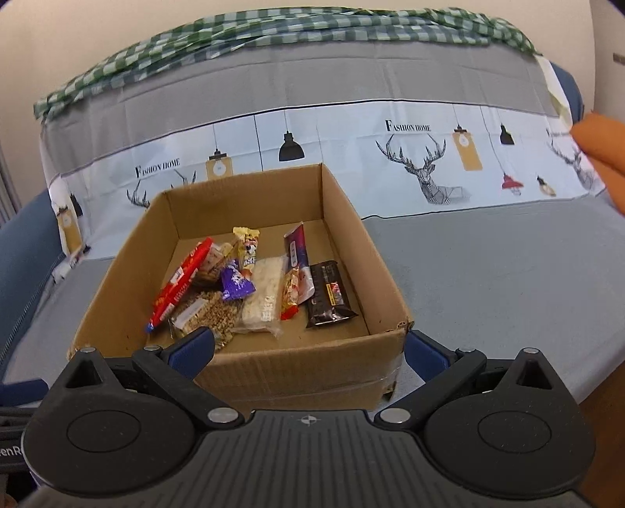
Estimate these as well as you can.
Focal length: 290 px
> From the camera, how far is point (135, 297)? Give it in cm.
Approx. 32.0 cm
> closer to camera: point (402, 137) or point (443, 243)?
Point (443, 243)
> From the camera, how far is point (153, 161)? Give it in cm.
Approx. 60.2 cm
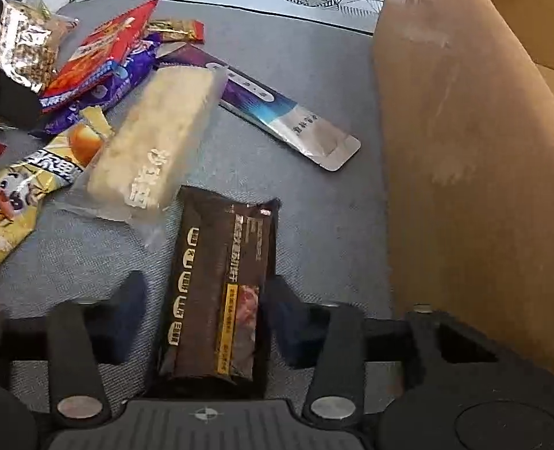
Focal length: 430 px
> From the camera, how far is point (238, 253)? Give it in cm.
Approx. 19.3 cm
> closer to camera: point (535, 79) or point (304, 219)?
Point (535, 79)
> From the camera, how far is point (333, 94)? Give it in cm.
Approx. 29.6 cm
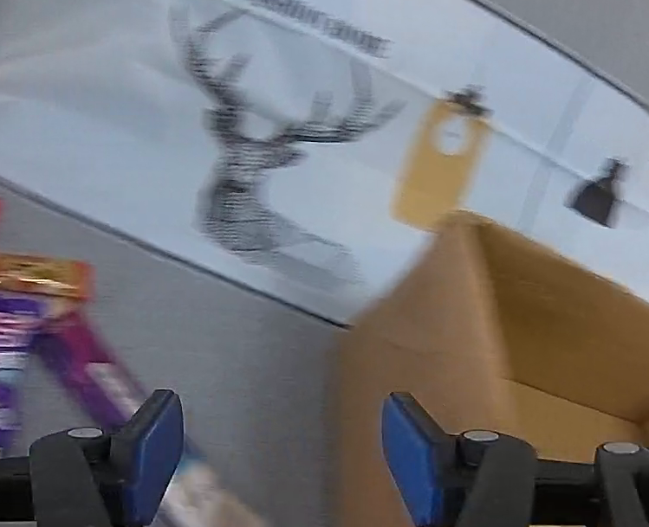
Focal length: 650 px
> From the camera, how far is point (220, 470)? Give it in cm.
Approx. 30.8 cm
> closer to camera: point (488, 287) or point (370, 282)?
Point (488, 287)
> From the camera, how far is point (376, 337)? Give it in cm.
Approx. 36.1 cm
